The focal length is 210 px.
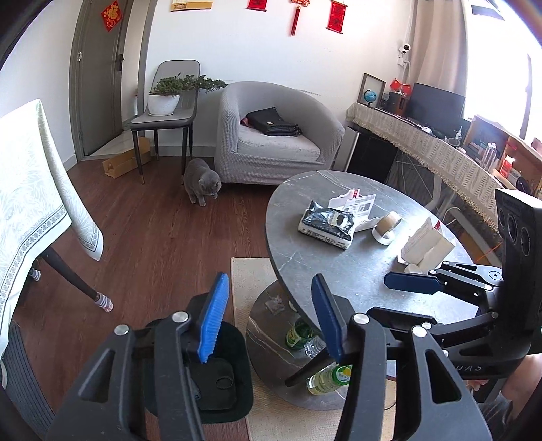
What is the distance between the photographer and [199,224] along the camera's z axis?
101.0cm

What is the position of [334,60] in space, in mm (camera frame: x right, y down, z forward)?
(519, -1310, 1222)

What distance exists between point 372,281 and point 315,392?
0.363 meters

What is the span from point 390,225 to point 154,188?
131.5 centimetres

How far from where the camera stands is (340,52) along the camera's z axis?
116.5 centimetres

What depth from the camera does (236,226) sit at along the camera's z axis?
104.8 cm

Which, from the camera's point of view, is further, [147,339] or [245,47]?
[245,47]

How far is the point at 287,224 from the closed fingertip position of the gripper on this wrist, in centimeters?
16.5

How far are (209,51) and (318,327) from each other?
5.587ft

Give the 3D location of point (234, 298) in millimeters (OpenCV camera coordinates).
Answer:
(-128, 272, 738)

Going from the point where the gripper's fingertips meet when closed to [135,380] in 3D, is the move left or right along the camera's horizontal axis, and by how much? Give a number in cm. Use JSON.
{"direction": "left", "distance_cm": 4.6}

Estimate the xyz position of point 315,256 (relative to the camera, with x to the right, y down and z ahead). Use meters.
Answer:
(0.057, 0.039, 0.251)

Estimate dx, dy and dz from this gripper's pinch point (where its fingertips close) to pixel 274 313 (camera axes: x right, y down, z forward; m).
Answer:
(0.016, 0.227, 0.449)

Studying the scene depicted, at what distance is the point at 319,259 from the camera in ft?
0.817

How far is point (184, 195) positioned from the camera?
117.1 cm

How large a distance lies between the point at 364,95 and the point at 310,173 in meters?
1.554

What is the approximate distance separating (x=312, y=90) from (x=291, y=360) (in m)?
1.733

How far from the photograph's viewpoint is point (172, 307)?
0.652 m

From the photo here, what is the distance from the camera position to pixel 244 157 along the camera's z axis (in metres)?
1.053

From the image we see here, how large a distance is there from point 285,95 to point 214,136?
64.5 cm

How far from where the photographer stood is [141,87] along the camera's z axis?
3.727ft

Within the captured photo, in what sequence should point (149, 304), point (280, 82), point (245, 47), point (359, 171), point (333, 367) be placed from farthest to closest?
1. point (359, 171)
2. point (280, 82)
3. point (245, 47)
4. point (149, 304)
5. point (333, 367)

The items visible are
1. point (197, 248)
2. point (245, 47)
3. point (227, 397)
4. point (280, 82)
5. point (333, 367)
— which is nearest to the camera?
point (333, 367)

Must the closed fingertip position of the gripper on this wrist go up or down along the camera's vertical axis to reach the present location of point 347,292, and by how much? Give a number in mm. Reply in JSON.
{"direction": "down", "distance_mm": 42}

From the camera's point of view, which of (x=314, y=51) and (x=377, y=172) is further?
(x=377, y=172)

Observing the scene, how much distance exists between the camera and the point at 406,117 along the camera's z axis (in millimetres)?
1378

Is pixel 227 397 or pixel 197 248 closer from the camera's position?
pixel 227 397
